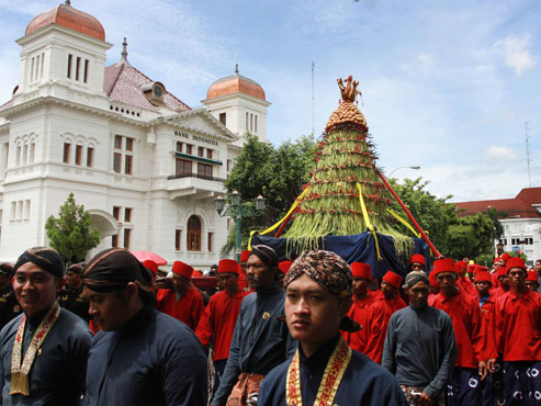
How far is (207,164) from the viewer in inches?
1584

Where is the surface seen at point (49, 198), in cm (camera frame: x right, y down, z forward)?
(-1279, -29, 3148)

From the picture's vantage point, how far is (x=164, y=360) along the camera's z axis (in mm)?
2342

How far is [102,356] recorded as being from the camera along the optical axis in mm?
2489

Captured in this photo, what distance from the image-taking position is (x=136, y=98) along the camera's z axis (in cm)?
3909

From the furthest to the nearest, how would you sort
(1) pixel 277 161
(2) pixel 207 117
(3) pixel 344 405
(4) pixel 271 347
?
(2) pixel 207 117
(1) pixel 277 161
(4) pixel 271 347
(3) pixel 344 405

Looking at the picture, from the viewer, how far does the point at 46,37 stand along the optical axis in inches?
1280

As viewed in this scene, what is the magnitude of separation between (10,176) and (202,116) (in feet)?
44.2

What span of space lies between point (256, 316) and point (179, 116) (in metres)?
34.3

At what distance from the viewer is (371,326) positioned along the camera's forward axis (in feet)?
20.2

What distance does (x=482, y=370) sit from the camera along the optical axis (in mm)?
5636

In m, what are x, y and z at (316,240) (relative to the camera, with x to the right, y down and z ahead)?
(0.85, 0.70, 10.02)

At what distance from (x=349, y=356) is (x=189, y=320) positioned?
5.67 metres

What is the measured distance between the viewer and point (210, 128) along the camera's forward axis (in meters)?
40.5

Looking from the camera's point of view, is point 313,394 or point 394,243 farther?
point 394,243

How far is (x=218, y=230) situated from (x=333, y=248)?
30.9m

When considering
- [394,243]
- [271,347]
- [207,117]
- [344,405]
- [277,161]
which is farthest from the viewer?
[207,117]

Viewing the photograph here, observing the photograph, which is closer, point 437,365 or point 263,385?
point 263,385

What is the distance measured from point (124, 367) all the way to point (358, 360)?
102cm

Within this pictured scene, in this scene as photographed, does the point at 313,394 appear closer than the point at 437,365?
Yes

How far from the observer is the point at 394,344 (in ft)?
16.6

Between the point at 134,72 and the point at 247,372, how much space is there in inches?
1643

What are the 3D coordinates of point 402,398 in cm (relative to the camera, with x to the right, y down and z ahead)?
(50, 74, 205)
